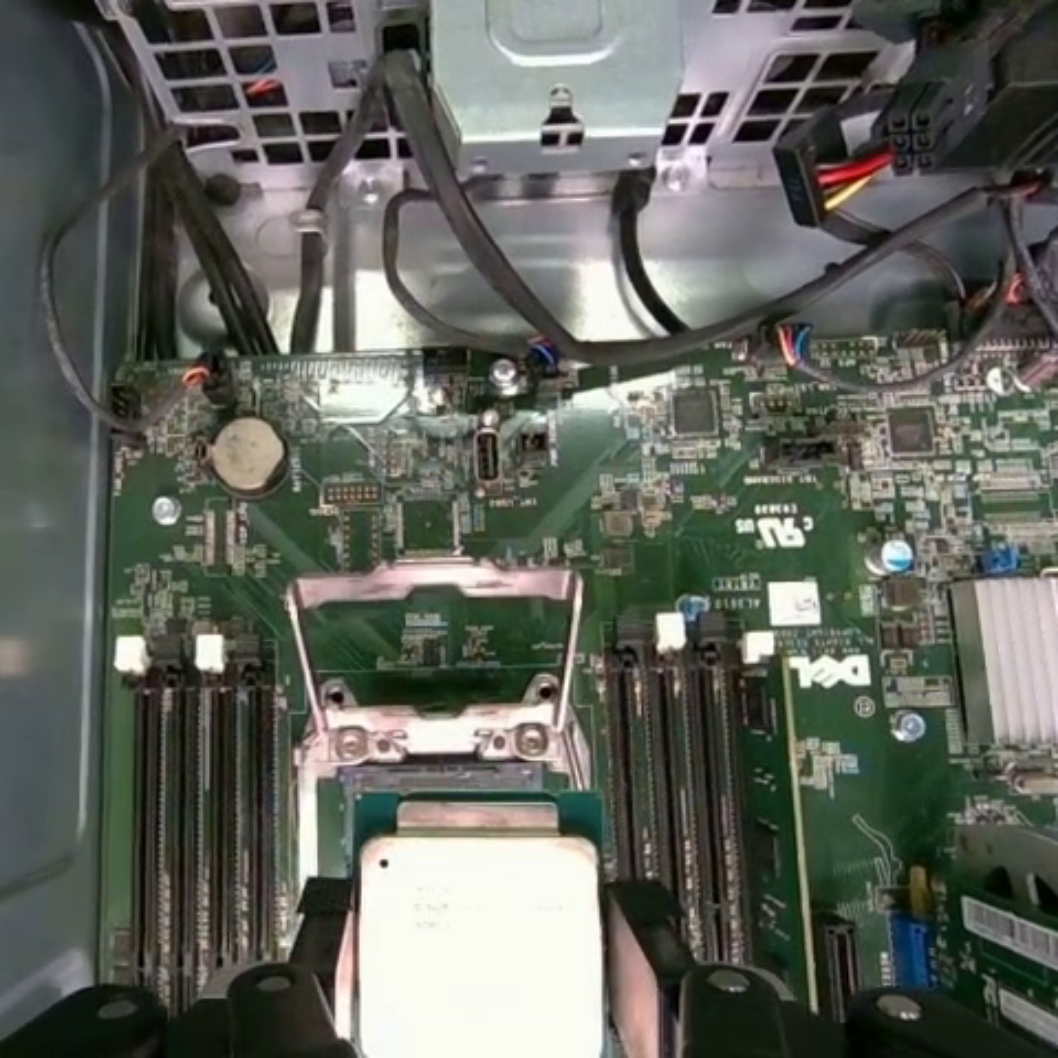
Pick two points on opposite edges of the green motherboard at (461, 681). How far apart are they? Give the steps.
True size ≈ 22.0 cm
Endpoints: (111, 681), (957, 681)
Apparent size = 957 - 111 = 846 px
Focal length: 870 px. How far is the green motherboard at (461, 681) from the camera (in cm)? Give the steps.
Distance from the camera = focal length * true size / apparent size = 870 * 22.0 / 846 = 22.6 cm
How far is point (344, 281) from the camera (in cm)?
26.7
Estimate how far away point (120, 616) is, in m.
0.238
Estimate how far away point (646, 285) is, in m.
0.248
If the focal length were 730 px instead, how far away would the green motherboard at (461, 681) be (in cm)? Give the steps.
Distance from the camera = focal length * true size / apparent size = 730 * 22.0 / 846 = 19.0 cm
